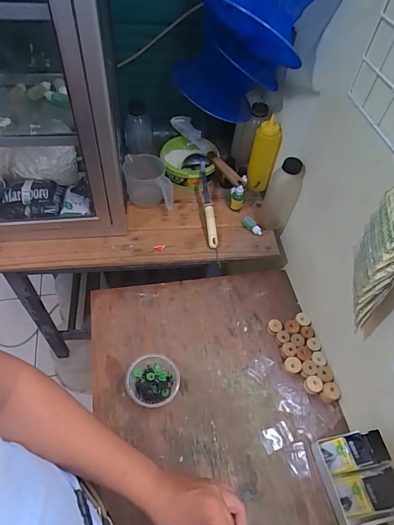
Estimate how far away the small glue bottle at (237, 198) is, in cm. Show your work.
Edges: (238, 185), (237, 211)
Real span ≈ 6.6 cm
Span in the image = √((238 − 237)² + (211 − 185)²) = 26 px
Focal length ≈ 350 px
Depth = focal length × real span ÷ span in the image = 350 × 6.6 ÷ 26 = 88.8 cm
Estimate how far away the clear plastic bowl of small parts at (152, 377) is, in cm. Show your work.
Edges: (125, 380), (180, 380)
Real span ≈ 11.2 cm
Span in the image = 180 − 125 = 55 px
Depth = focal length × real span ÷ span in the image = 350 × 11.2 ÷ 55 = 71.3 cm
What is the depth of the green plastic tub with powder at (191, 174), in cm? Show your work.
Edges: (169, 140), (209, 178)
Real span ≈ 15.2 cm
Span in the image = √((209 − 169)² + (178 − 140)²) = 55 px
Depth = focal length × real span ÷ span in the image = 350 × 15.2 ÷ 55 = 96.7 cm
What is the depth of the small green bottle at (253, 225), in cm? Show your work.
Edges: (242, 219), (262, 233)
Real span ≈ 6.2 cm
Span in the image = √((262 − 242)² + (233 − 219)²) = 24 px
Depth = focal length × real span ÷ span in the image = 350 × 6.2 ÷ 24 = 90.4 cm
